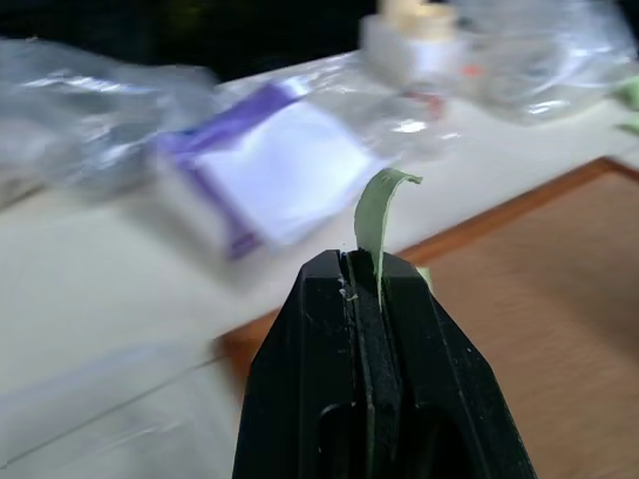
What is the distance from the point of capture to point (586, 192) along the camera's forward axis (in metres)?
0.404

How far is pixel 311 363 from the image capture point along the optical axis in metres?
0.061

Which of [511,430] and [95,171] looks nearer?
[511,430]

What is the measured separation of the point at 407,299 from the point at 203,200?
27.0 cm

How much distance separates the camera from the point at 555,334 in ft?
0.928

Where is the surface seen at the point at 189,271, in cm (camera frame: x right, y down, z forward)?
(-9.6, 2.3, 34.0)

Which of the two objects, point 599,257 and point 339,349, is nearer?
point 339,349

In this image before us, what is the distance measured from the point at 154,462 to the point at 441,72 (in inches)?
20.40

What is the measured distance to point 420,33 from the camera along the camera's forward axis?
0.556 metres

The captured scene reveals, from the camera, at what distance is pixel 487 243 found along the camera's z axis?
0.350 m

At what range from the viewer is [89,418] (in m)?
0.252

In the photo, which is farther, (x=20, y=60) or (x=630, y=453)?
(x=20, y=60)

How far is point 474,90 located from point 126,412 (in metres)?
0.505

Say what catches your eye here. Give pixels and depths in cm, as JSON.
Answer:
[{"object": "note", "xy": [382, 205], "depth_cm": 9.0}]

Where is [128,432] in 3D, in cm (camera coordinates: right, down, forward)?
(-10.2, 10.4, 24.5)

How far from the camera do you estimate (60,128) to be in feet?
1.262

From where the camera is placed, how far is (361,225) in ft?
0.312

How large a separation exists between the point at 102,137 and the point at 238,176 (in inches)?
6.20
